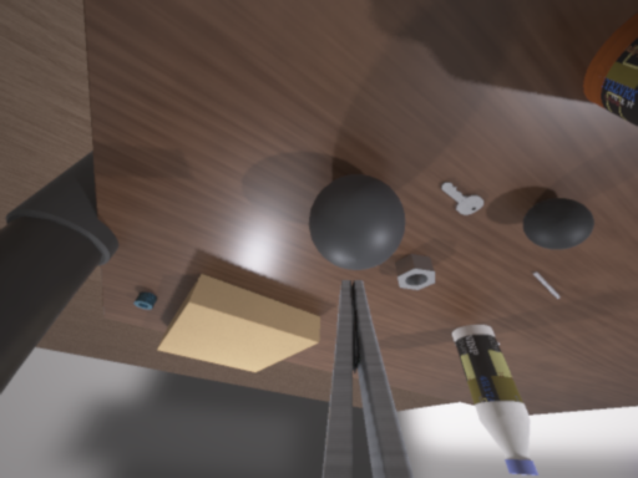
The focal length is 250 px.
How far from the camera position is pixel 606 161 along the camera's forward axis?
0.19 meters

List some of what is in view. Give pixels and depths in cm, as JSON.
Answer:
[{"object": "box", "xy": [237, 328], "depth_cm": 35.1}, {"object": "ball", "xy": [357, 222], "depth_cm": 15.9}, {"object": "gear", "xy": [146, 300], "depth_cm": 36.7}, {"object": "bottle", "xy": [495, 396], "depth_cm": 33.4}, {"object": "nut", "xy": [415, 267], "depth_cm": 26.5}, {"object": "key", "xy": [462, 201], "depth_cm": 21.6}]

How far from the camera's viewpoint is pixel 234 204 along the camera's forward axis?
0.24 metres

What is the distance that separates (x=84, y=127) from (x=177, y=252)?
3.485 feet

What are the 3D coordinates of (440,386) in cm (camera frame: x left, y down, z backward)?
(-33.7, 41.0, -68.9)

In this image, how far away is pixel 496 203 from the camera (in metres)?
0.22

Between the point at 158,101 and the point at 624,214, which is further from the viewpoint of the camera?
the point at 624,214

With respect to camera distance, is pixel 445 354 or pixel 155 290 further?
pixel 445 354

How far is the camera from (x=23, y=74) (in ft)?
2.68

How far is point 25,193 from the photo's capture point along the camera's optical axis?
3.950ft

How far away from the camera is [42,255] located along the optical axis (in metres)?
0.22

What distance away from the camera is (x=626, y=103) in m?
0.13

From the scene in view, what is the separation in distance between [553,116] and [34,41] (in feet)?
4.20

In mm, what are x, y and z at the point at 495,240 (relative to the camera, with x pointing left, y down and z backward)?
(-181, 2, -255)

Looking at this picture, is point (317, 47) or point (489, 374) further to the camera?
point (489, 374)

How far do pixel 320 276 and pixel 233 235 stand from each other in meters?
0.12

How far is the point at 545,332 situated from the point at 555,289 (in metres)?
0.15

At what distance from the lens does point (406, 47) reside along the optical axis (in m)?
0.14
